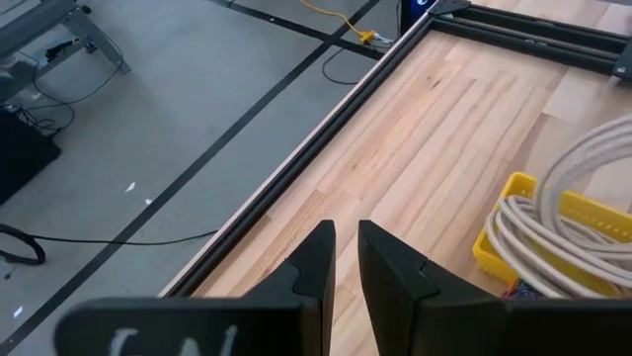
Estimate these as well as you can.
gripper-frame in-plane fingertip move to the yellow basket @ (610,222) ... Right 295 millimeters / down 98 millimeters
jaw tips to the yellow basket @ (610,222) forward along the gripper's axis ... 202 millimeters
